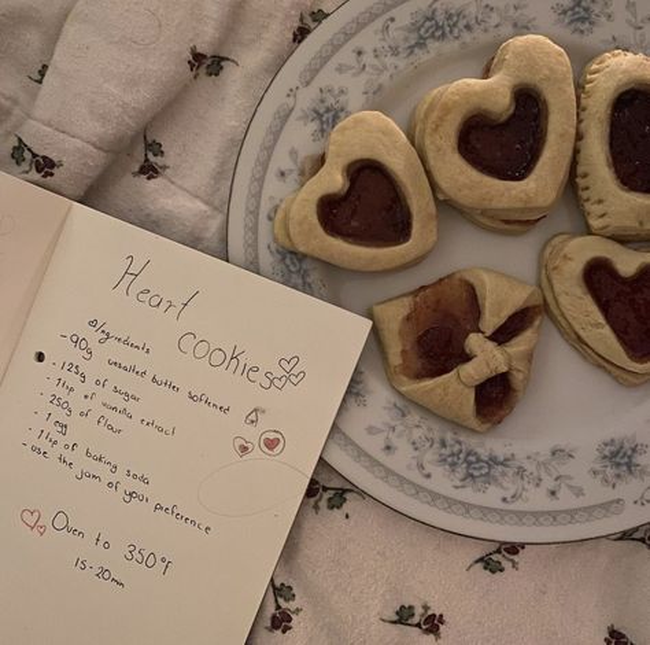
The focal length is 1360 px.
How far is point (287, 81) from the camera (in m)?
0.50
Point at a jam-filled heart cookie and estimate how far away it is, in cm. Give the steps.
Position in the image: (502, 136)
Edge pixels: (468, 216), (543, 37)
Apparent span = √((543 - 468)² + (216 - 37)²) = 194 px
Physical span ≈ 7.0 cm
Depth = focal length × physical span / apparent span = 1360 × 7.0 / 194 = 49.1 cm
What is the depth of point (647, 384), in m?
0.52
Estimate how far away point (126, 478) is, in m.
0.49
